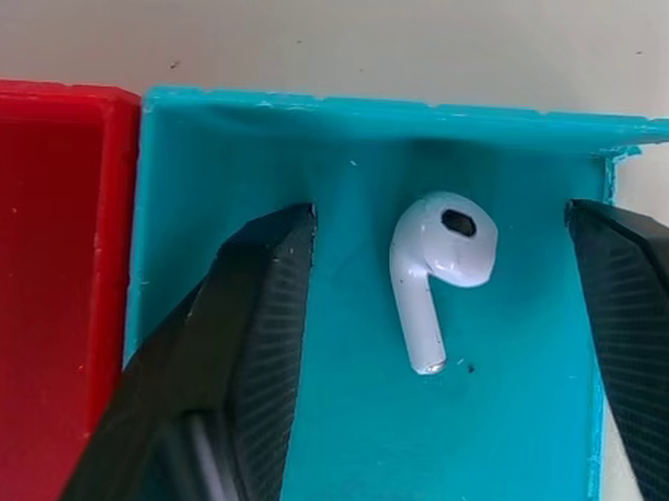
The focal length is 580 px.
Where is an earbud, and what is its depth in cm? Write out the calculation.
Location: (439, 271)
Edge pixels: (403, 329), (469, 199)
Span in pixels = √((469 - 403)² + (329 - 199)²) = 146 px
Physical span ≈ 2.5 cm
Depth = focal length × physical span / span in pixels = 580 × 2.5 / 146 = 9.9 cm
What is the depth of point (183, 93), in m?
0.071
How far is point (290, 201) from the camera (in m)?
0.107
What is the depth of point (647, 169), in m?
0.115
